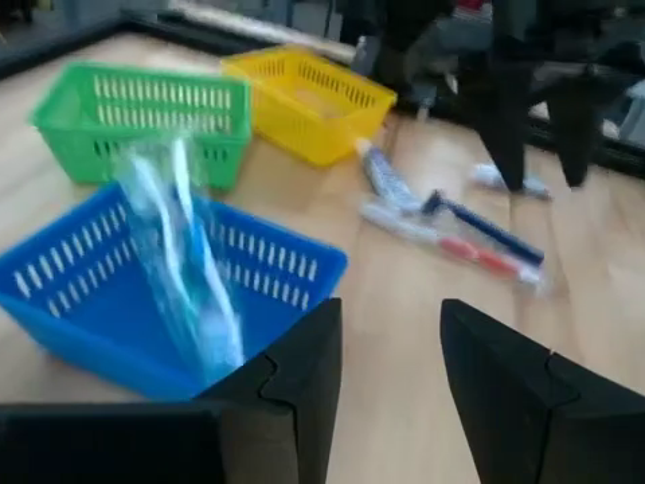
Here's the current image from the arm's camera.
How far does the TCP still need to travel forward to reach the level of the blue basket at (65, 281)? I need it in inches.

4.9 inches or so.

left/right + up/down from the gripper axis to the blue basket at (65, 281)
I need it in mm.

It's 174 millimetres left and 47 millimetres down.

